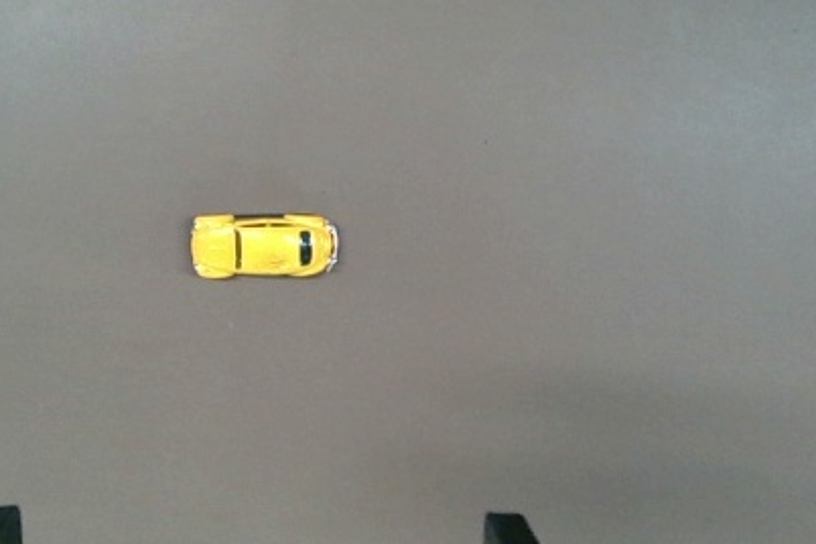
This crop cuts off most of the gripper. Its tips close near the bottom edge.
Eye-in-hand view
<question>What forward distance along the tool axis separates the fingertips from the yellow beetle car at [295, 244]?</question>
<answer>41.2cm</answer>
